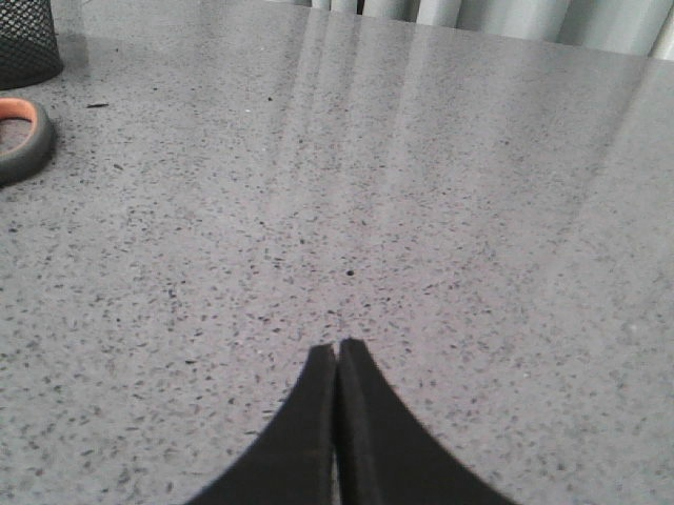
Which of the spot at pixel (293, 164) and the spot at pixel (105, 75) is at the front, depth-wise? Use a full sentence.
Of the two, the spot at pixel (293, 164) and the spot at pixel (105, 75), the one nearest the camera is the spot at pixel (293, 164).
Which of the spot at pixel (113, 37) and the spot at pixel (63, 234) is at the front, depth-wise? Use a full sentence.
Of the two, the spot at pixel (113, 37) and the spot at pixel (63, 234), the one nearest the camera is the spot at pixel (63, 234).
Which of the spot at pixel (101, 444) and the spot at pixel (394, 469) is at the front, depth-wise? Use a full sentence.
Of the two, the spot at pixel (101, 444) and the spot at pixel (394, 469), the one nearest the camera is the spot at pixel (394, 469).
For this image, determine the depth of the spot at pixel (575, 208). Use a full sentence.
The distance between the lens and the spot at pixel (575, 208) is 28.1 centimeters.
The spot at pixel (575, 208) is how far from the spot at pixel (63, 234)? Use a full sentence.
As the crow flies, the spot at pixel (63, 234) to the spot at pixel (575, 208) is 24.9 centimeters.
